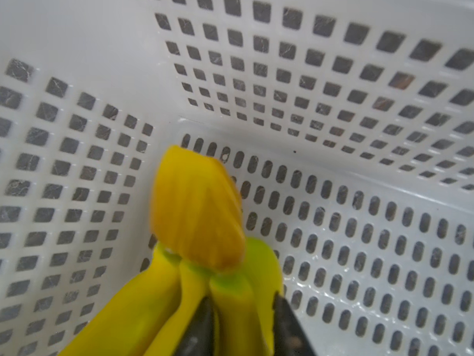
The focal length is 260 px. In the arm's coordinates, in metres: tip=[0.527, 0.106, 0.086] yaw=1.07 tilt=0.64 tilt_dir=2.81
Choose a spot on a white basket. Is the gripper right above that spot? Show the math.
White basket: pixel (404, 88)
Where the gripper would land: (248, 308)
Gap right in the picture: about 0.056 m
Gap up in the picture: about 0.071 m
Picture right, in the arm's axes = (cos(yaw), sin(yaw)) = (cos(1.07), sin(1.07)) = (0.480, 0.877)
Picture up, in the arm's axes = (-sin(yaw), cos(yaw)) = (-0.877, 0.480)
Move = gap right * picture right + gap up * picture up = 0.056 * (0.480, 0.877) + 0.071 * (-0.877, 0.480) = (-0.035, 0.083) m
New position = tip + move = (0.527, 0.106) + (-0.035, 0.083) = (0.492, 0.189) m
Length of the move = sqrt((-0.035)^2 + 0.083^2) = 0.090 m
Lined up (within 0.02 m)? 0.090 >= 0.02, so no
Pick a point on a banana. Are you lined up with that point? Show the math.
Banana: pixel (181, 322)
Where the gripper would land: (248, 308)
Gap right in the picture: about -0.020 m
Gap up in the picture: about 0.001 m
Picture right, in the arm's axes = (cos(yaw), sin(yaw)) = (cos(1.07), sin(1.07)) = (0.480, 0.877)
Picture up, in the arm's axes = (-sin(yaw), cos(yaw)) = (-0.877, 0.480)
Move = gap right * picture right + gap up * picture up = -0.020 * (0.480, 0.877) + 0.001 * (-0.877, 0.480) = (-0.010, -0.017) m
New position = tip + move = (0.527, 0.106) + (-0.010, -0.017) = (0.517, 0.089) m
Length of the move = sqrt((-0.010)^2 + (-0.017)^2) = 0.01972 m
Lined up (within 0.02 m)? 0.01972 < 0.02, so yes
